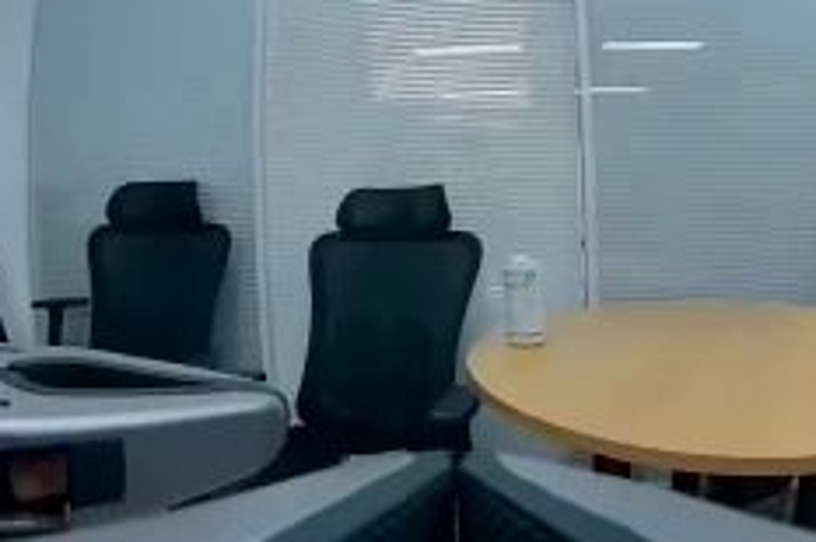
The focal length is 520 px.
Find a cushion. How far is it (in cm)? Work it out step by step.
Pixel: (372, 211)
Endpoints: (337, 211), (450, 211)
Size in pixels = 450 - 337 = 113 px
Actual size ≈ 34.8 cm
Depth = focal length × actual size / size in pixels = 520 × 34.8 / 113 = 160.1 cm
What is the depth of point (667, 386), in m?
0.795
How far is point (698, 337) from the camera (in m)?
1.096
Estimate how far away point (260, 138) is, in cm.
176.6
